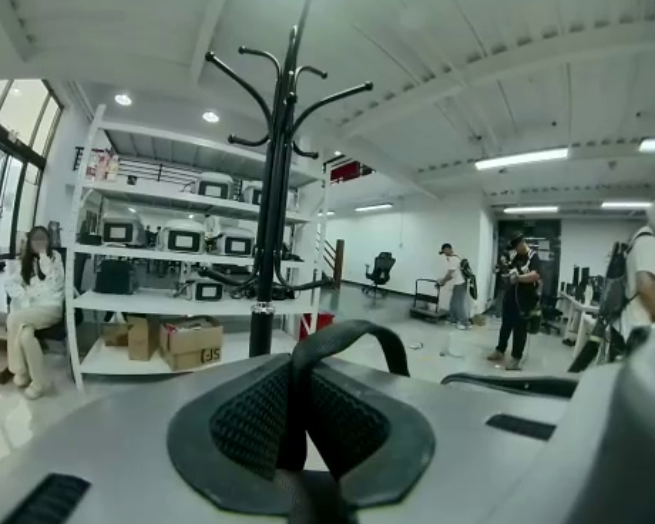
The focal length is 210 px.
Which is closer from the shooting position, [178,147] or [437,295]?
[178,147]

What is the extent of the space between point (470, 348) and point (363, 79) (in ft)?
11.866

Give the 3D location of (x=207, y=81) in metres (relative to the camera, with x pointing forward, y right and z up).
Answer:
(1.564, -1.160, 1.875)

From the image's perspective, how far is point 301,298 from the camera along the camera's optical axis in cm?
214.7

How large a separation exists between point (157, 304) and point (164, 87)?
207.4 centimetres

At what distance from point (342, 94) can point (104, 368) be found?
6.289ft

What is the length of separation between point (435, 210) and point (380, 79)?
3.392m

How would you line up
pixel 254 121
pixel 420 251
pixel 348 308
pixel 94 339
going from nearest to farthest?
pixel 94 339 → pixel 254 121 → pixel 348 308 → pixel 420 251

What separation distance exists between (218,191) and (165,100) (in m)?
1.685

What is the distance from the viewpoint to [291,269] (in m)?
2.351

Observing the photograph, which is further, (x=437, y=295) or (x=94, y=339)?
(x=437, y=295)

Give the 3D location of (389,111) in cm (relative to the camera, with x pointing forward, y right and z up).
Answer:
(205.5, 72.9, 161.8)

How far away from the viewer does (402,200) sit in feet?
16.298

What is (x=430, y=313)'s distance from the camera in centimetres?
396.9

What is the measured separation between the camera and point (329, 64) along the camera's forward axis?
1.569 meters

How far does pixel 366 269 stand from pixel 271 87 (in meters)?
4.390

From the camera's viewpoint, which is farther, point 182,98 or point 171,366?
point 182,98

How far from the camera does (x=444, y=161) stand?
3.300 metres

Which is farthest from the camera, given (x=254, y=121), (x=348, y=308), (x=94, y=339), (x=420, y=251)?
(x=420, y=251)

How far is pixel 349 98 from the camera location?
2062 mm

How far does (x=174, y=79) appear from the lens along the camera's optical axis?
53.62 inches

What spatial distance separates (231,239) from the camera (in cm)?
159.9

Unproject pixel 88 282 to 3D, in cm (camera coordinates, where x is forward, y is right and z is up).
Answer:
(103.3, -179.6, -18.4)
